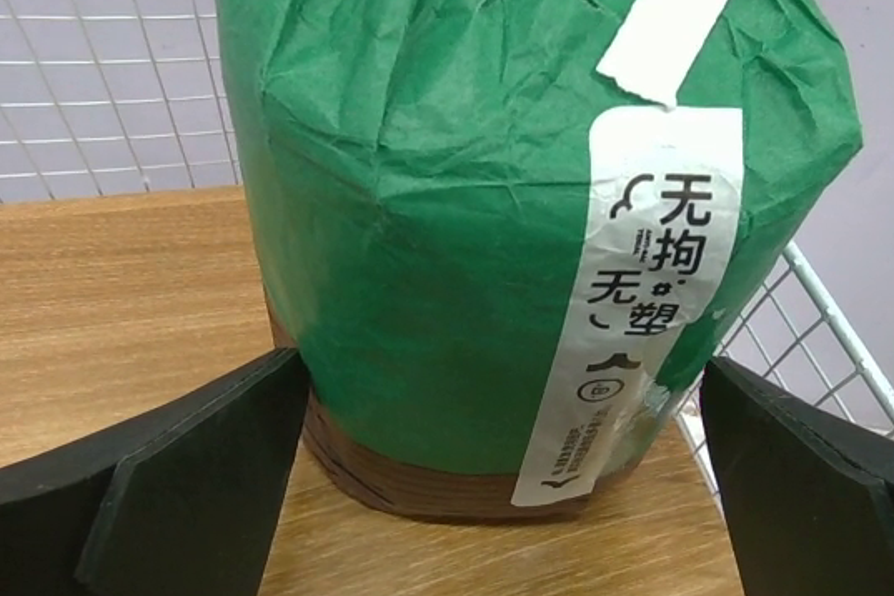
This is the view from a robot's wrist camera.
**Question:** Left or right: which way does the wooden board at column 132, row 300 travel to reach the green wrapping at column 417, row 89 in this shot?
**Answer:** right

**Question:** To land on the wooden board at column 132, row 300, should the green wrapping at column 417, row 89 move up or down on screen?
**Answer:** down

**Question:** Is the wooden board at column 132, row 300 closer to the camera than the green wrapping at column 417, row 89? Answer closer if so, farther if not.
**Answer:** farther

